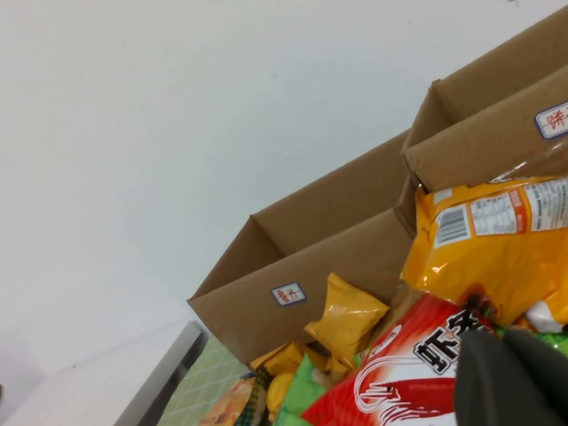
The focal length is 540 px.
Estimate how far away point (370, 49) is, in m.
0.646
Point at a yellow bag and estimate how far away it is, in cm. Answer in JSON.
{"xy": [490, 250], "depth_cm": 36.2}
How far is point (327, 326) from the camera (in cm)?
54.8
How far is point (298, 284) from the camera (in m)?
0.586
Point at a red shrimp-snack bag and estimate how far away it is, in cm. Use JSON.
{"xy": [401, 386], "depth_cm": 36.9}
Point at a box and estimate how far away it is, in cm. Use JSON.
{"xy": [259, 305], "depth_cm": 62.3}
